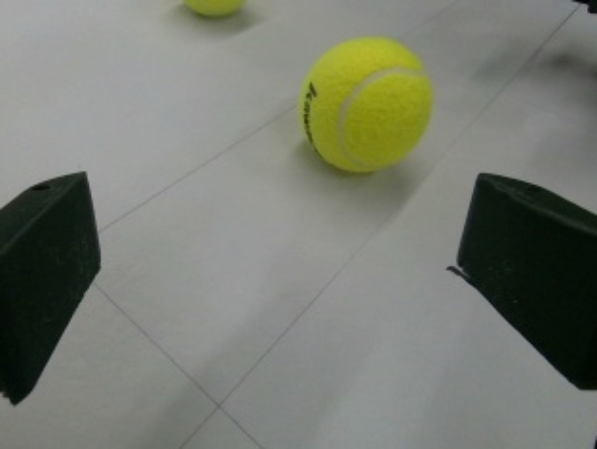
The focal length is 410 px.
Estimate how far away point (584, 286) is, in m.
0.07
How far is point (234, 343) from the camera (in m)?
0.16
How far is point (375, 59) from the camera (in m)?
0.19
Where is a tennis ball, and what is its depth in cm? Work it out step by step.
Position in the image: (365, 96)
Edge pixels: (317, 152), (414, 55)
Size in pixels = sqrt((414 - 317)**2 + (152 - 55)**2) = 137 px
Real size ~ 6.3 cm
Distance = focal length * real size / size in pixels = 410 * 6.3 / 137 = 18.9 cm
